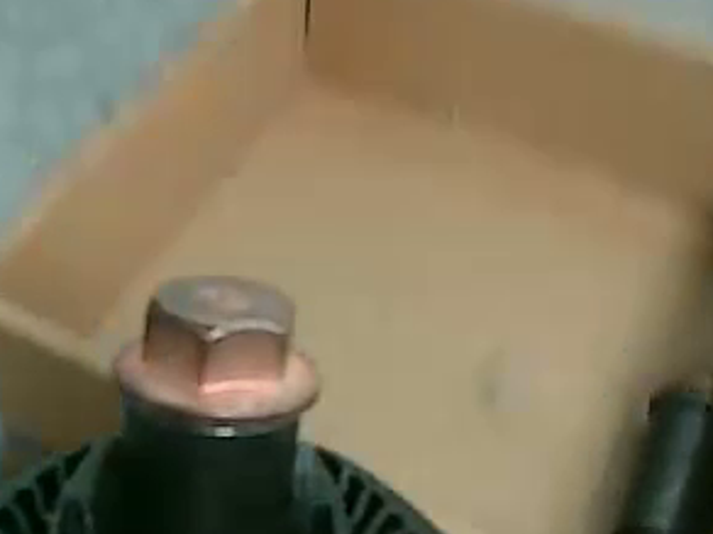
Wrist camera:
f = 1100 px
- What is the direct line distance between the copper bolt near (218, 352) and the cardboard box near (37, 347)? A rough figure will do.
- Estimated: 114 mm.
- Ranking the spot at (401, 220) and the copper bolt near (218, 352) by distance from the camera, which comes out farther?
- I'd go with the spot at (401, 220).
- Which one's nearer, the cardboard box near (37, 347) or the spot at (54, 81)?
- Closer: the cardboard box near (37, 347)
